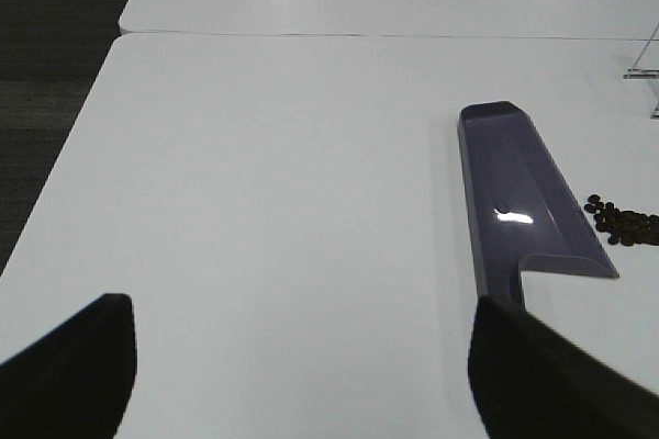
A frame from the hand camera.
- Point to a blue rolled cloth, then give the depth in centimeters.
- I'd need a view that shows the blue rolled cloth, and this one doesn't.
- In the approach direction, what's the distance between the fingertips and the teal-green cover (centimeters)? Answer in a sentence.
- I can't tell, because I don't see any teal-green cover.
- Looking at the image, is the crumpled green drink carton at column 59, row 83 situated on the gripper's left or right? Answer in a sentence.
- This photo doesn't show any crumpled green drink carton.
